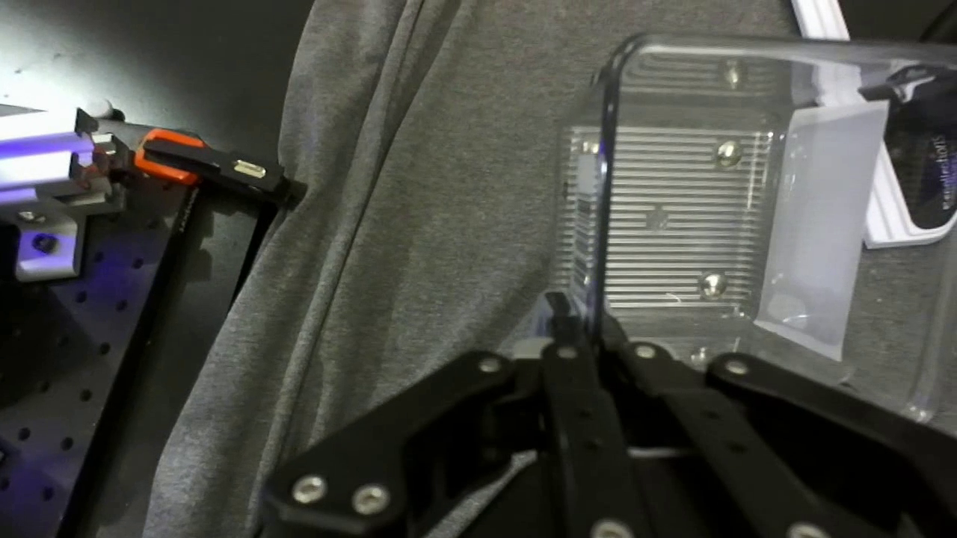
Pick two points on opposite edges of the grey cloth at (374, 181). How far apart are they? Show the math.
True size ≈ 20.3 cm
Opposite edges: (287, 99), (520, 319)
Apparent size = sqrt((520 - 287)^2 + (319 - 99)^2) = 320 px
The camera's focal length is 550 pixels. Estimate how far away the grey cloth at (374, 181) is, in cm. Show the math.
Distance = focal length * true size / apparent size = 550 * 20.3 / 320 = 34.9 cm
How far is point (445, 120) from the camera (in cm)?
35.2
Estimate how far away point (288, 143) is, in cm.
33.9
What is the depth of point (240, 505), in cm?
26.4
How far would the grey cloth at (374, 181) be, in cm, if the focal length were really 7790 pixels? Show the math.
Distance = focal length * true size / apparent size = 7790 * 20.3 / 320 = 494.2 cm
